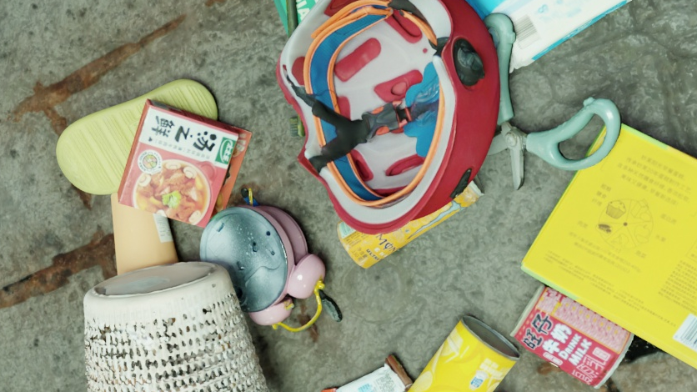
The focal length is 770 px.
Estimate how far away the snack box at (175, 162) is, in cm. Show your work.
Edge pixels: (130, 149), (235, 182)
Physical size parallel to the image plane ≈ 12.1 cm
Apparent size = √((235 − 130)² + (182 − 149)²) = 110 px
Distance from the camera = focal length × physical size ÷ apparent size = 770 × 12.1 ÷ 110 = 84.7 cm
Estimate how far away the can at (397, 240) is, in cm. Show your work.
Edge pixels: (339, 239), (483, 194)
Physical size parallel to the image plane ≈ 15.4 cm
Apparent size = √((483 − 339)² + (239 − 194)²) = 151 px
Distance from the camera = focal length × physical size ÷ apparent size = 770 × 15.4 ÷ 151 = 78.5 cm
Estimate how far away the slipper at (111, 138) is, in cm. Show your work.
Edge pixels: (65, 178), (198, 81)
Physical size parallel to the image plane ≈ 19.0 cm
Apparent size = √((198 − 65)² + (178 − 81)²) = 165 px
Distance from the camera = focal length × physical size ÷ apparent size = 770 × 19.0 ÷ 165 = 88.7 cm
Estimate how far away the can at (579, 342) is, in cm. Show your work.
Edge pixels: (524, 310), (619, 364)
Physical size parallel to the image plane ≈ 10.5 cm
Apparent size = √((619 − 524)² + (364 − 310)²) = 109 px
Distance from the camera = focal length × physical size ÷ apparent size = 770 × 10.5 ÷ 109 = 74.2 cm
